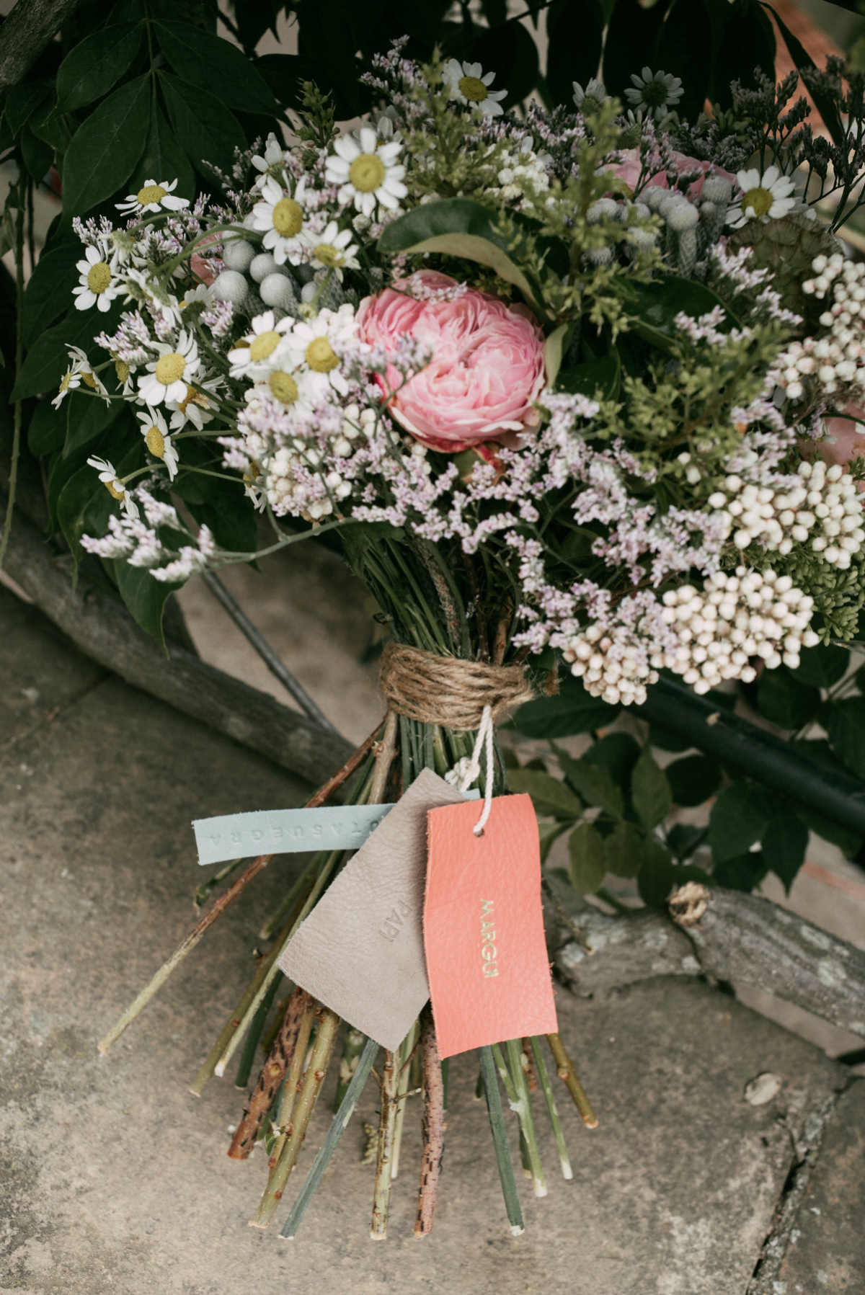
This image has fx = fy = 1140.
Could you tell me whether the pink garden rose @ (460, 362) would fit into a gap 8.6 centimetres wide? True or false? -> true
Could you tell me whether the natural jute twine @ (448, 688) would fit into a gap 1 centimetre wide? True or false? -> false
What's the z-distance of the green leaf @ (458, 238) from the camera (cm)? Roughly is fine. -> 35 centimetres
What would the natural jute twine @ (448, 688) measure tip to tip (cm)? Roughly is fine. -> 6 centimetres
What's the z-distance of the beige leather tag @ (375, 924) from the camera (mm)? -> 443 millimetres
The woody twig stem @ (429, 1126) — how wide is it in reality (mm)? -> 8 millimetres
